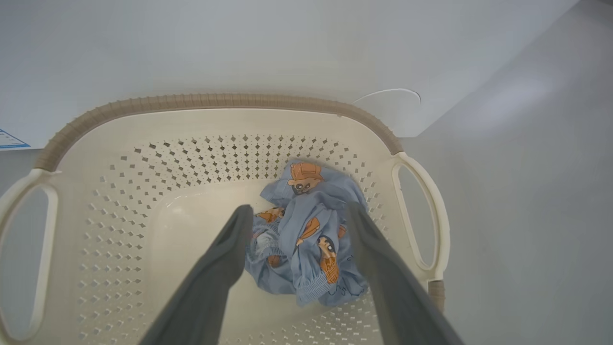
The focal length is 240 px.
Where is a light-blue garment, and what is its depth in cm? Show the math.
Pixel: (320, 207)
Endpoints: (306, 165), (306, 304)
Apparent span = 304 − 165 = 139 px
Physical span ≈ 14.6 cm
Depth = focal length × physical span / apparent span = 240 × 14.6 / 139 = 25.2 cm
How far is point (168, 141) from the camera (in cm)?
22.8
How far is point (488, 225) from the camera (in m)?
0.378
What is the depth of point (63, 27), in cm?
14.5
